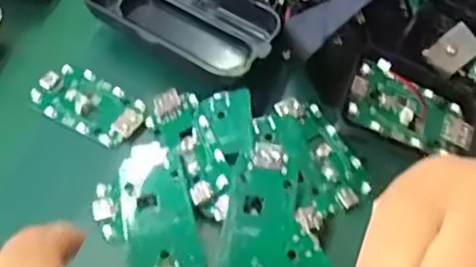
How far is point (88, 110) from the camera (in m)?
0.328
